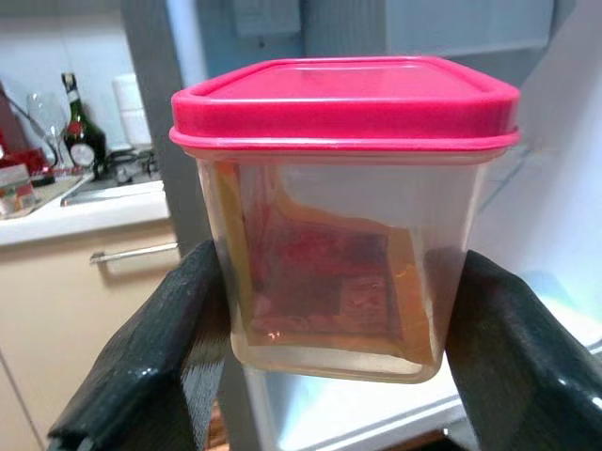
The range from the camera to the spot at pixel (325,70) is 0.12 m.
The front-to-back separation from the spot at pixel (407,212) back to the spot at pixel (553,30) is 0.30 m.
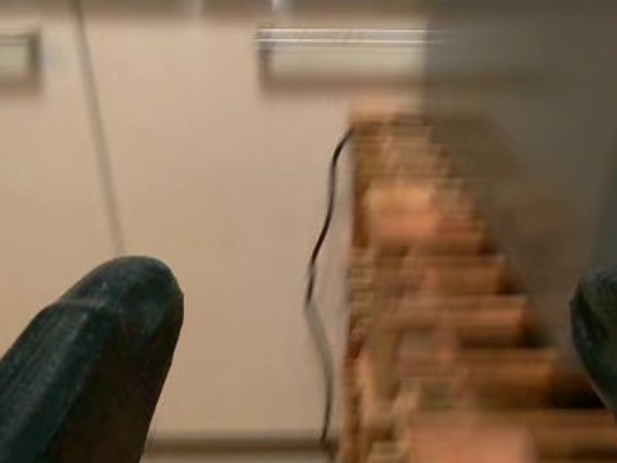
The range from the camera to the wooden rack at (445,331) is 0.36 m.
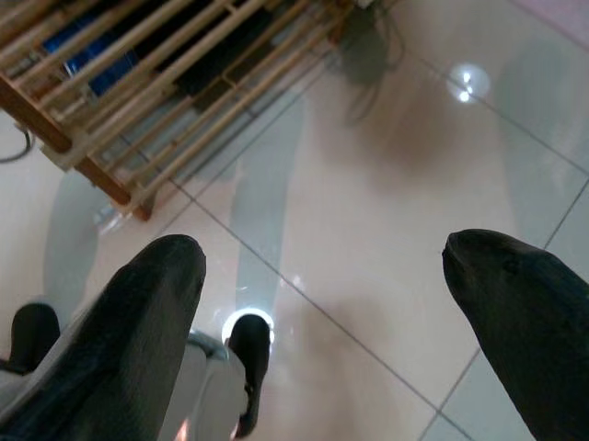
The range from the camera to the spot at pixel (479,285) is 0.08 m.
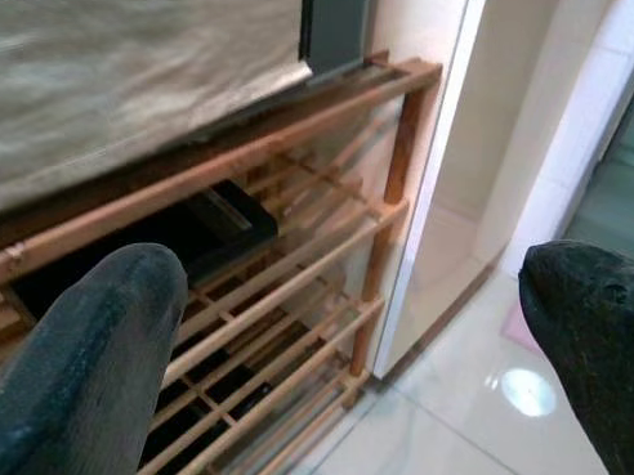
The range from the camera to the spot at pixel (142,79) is 0.30 m.
